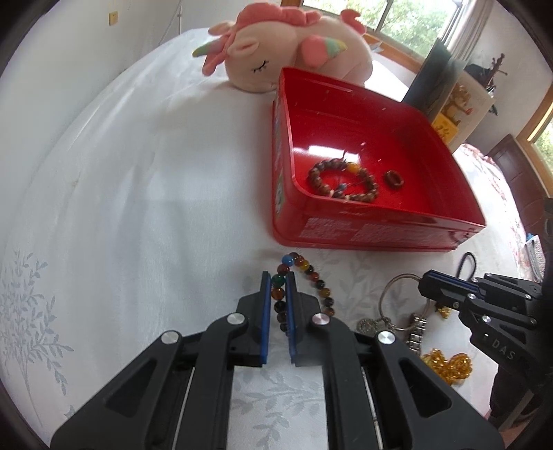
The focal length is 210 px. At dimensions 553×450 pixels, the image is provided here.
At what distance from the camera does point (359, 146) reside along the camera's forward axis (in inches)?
10.72

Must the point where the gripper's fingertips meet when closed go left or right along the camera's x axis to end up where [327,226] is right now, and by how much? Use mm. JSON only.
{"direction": "right", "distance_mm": 36}

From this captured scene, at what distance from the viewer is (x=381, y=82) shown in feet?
1.711

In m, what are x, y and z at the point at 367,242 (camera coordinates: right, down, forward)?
(0.078, 0.013, 0.173)

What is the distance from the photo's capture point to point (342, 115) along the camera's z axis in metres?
0.294

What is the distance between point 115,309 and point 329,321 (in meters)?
0.159

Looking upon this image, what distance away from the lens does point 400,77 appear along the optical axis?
135.8 cm

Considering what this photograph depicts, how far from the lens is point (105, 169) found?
18.1cm

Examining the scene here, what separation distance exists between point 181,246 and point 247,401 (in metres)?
0.131

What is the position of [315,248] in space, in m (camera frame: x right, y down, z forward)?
(0.032, 0.018, 0.181)

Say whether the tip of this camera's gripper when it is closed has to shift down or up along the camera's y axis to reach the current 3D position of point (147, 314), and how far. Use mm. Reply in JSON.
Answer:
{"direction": "down", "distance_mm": 31}

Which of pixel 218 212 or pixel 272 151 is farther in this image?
pixel 272 151

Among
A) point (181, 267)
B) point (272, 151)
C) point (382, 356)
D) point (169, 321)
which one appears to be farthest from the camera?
point (272, 151)

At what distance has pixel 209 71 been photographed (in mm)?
235

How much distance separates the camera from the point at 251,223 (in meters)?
0.182

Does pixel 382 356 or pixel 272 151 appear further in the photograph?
pixel 272 151

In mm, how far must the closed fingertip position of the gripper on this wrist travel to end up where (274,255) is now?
43

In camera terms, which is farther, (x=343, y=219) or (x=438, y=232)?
(x=438, y=232)

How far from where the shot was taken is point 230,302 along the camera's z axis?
0.482 ft

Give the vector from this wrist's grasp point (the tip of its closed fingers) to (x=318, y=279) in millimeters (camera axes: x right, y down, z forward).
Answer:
(33, 7, 34)

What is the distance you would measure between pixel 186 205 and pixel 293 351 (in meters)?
0.155

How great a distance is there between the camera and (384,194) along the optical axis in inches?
9.24

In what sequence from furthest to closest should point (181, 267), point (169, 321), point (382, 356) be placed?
point (181, 267)
point (169, 321)
point (382, 356)

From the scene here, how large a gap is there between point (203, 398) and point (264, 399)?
0.105 metres

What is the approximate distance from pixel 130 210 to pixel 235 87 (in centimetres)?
26.3

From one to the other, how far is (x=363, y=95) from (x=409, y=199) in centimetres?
17.1

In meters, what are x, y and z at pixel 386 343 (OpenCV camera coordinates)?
(0.040, 0.043, 0.062)
